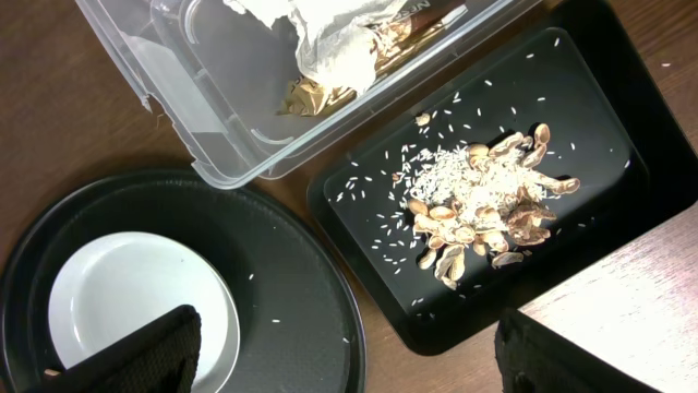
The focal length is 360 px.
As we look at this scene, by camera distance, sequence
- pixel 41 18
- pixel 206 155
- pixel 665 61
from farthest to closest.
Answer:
pixel 41 18 > pixel 665 61 > pixel 206 155

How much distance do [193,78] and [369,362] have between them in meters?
0.312

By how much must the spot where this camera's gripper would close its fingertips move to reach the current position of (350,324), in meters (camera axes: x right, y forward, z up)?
(0.005, 0.242, -0.088)

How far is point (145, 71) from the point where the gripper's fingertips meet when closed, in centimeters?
21.5

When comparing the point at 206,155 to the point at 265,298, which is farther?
the point at 265,298

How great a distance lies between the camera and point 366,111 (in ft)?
1.022

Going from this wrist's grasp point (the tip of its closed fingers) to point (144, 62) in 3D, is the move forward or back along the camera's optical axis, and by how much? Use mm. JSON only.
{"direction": "forward", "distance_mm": 134}

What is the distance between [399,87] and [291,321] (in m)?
0.238

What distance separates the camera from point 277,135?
1.042ft

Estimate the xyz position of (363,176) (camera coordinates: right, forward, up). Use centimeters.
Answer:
(1.6, 32.0, 1.7)

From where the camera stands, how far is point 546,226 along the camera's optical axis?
1.036ft

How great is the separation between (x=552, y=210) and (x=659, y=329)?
0.509 ft

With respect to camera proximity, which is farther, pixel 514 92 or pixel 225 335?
pixel 225 335

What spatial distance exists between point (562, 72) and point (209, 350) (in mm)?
414

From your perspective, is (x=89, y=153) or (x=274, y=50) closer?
(x=274, y=50)

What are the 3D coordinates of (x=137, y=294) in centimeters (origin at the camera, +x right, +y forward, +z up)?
(-20.4, 34.5, -9.7)

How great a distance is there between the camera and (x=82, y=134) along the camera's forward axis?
33.4 centimetres

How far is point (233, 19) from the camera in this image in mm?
309

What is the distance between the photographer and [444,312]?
33.2 centimetres

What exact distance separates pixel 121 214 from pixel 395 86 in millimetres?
284

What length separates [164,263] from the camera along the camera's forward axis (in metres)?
0.338

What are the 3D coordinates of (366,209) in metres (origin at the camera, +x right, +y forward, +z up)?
(0.019, 0.324, -0.012)

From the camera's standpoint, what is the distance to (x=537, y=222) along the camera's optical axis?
30.7 cm

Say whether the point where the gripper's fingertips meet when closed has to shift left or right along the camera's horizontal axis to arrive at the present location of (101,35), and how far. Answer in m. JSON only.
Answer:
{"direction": "left", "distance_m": 0.151}

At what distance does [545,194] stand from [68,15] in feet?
1.515

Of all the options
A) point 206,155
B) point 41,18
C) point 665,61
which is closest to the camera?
point 206,155

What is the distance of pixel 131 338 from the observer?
0.236 feet
